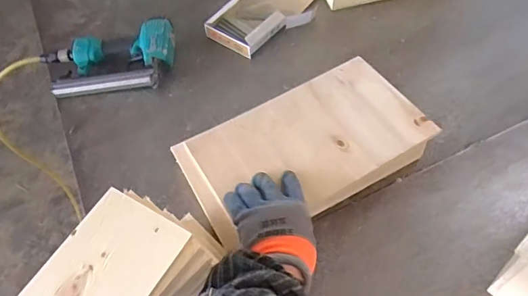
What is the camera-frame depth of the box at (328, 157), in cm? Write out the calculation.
Edge pixels: (199, 204), (410, 101)
Actual span across the view ~ 37.7 cm
Apparent span = sqrt((410 - 199)**2 + (204 - 101)**2) = 235 px
Focal length ~ 430 px
Distance = focal length * actual span / apparent span = 430 * 37.7 / 235 = 69.0 cm
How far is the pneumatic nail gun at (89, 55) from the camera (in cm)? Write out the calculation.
Edge pixels: (51, 84), (175, 51)
Actual span across the view ~ 25.2 cm
Apparent span = sqrt((175 - 51)**2 + (84 - 51)**2) = 128 px
Distance = focal length * actual span / apparent span = 430 * 25.2 / 128 = 84.7 cm
